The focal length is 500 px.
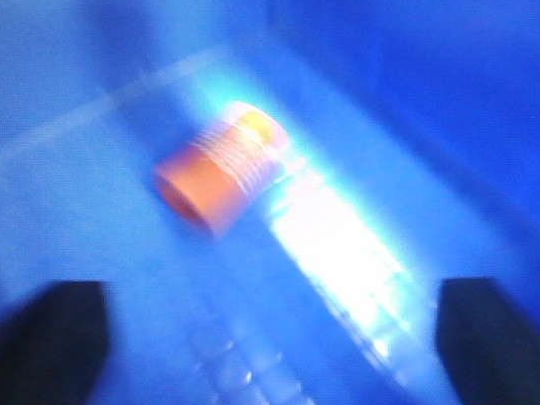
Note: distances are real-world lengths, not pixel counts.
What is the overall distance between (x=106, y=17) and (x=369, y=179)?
8.62 inches

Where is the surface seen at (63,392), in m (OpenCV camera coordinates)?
(-0.036, 0.033, 0.089)

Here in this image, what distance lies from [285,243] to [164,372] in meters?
0.11

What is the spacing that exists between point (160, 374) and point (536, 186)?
244 millimetres

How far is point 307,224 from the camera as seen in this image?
341 millimetres

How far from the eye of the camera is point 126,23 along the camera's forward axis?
35.5cm

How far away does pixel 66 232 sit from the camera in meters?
0.34

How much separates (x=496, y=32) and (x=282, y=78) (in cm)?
19.5

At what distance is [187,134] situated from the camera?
1.275 ft

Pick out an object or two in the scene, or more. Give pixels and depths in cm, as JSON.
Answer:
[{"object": "orange cylinder", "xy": [221, 175], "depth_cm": 31.9}]

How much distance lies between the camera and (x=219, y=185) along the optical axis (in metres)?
0.32

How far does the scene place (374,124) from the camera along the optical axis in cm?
38.5

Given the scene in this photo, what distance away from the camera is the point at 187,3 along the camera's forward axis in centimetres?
37.3

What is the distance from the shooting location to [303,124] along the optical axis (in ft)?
1.28

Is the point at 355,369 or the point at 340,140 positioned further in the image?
the point at 340,140

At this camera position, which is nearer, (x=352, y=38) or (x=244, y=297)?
(x=244, y=297)

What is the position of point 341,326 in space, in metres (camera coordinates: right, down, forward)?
(0.041, 0.072, 0.297)
